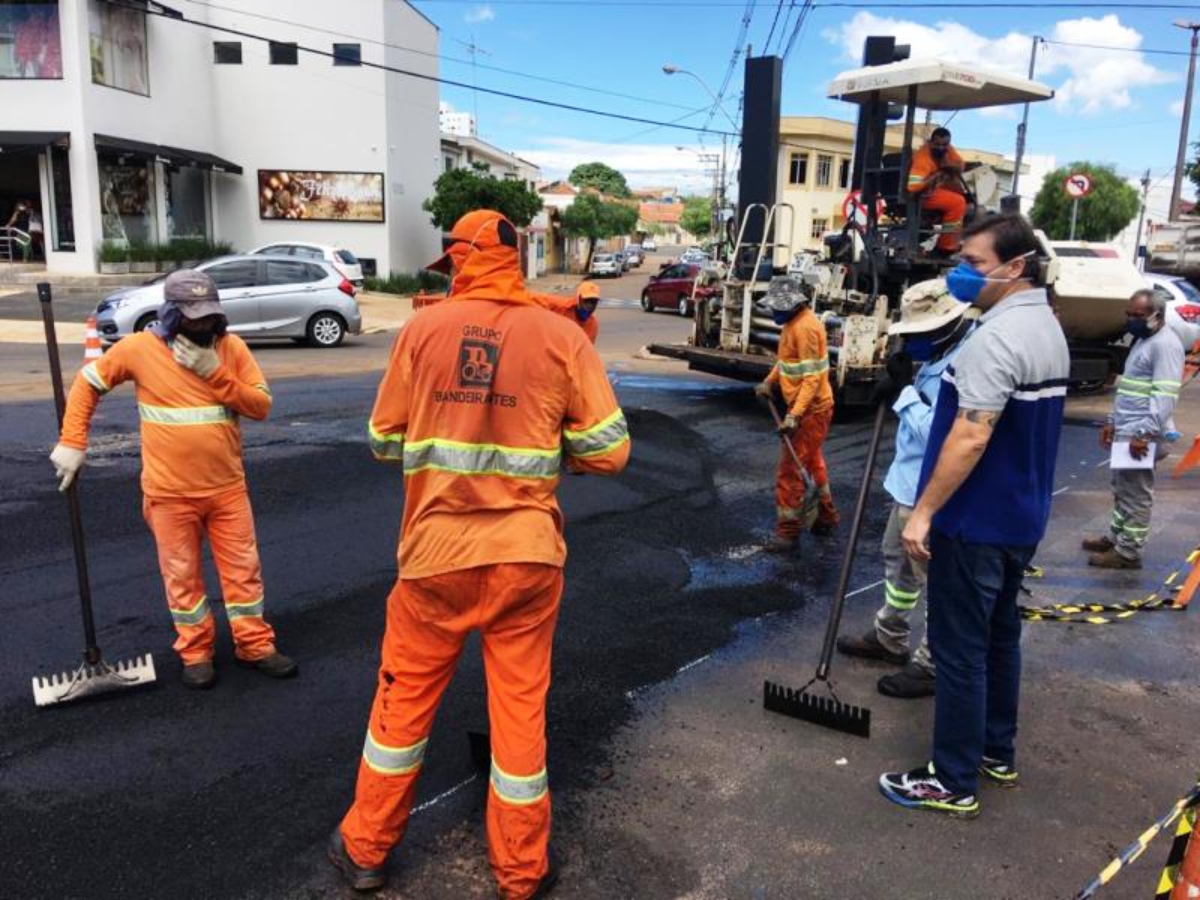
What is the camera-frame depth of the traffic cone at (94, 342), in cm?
599.4
